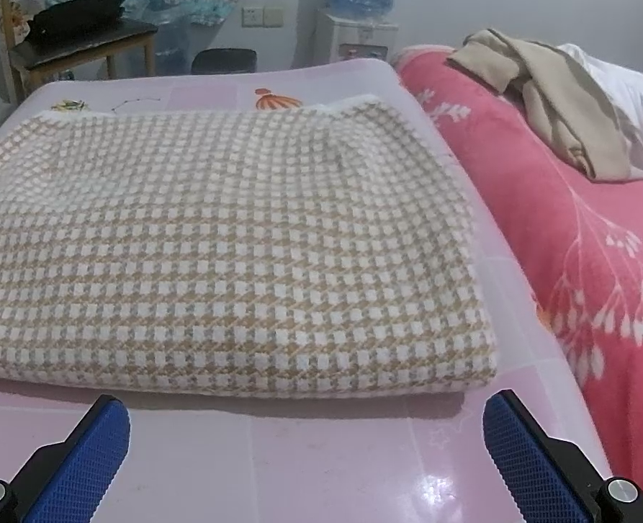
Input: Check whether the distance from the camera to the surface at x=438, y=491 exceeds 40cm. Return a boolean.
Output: False
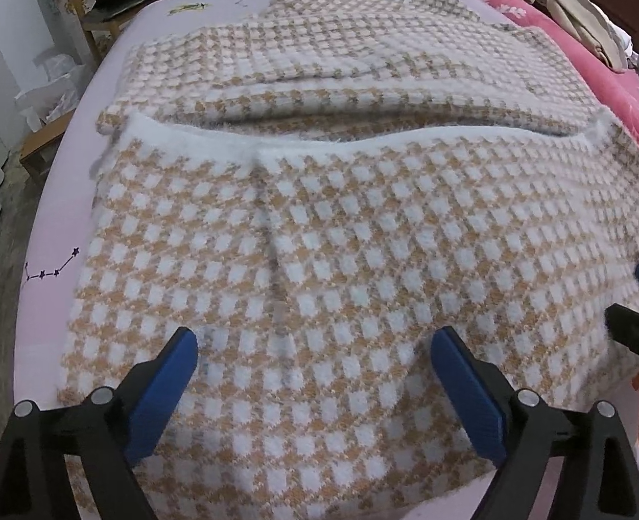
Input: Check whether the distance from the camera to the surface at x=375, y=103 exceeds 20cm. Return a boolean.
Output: False
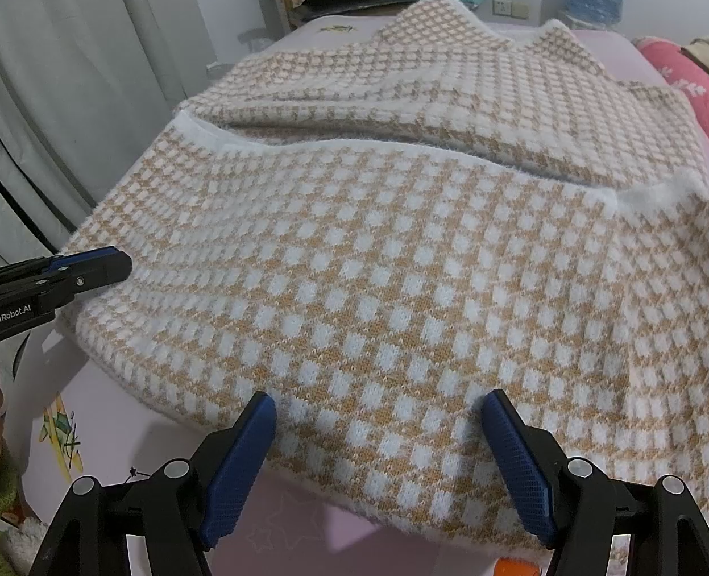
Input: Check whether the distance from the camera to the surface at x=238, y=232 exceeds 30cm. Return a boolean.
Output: False
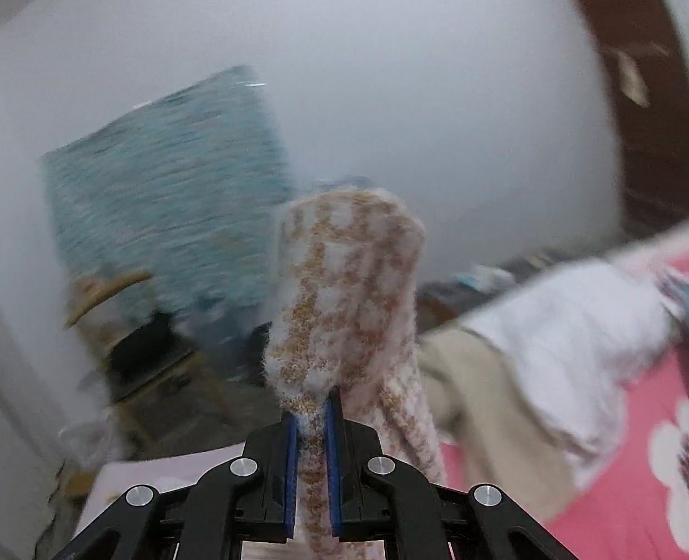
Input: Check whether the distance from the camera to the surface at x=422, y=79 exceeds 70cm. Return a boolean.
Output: True
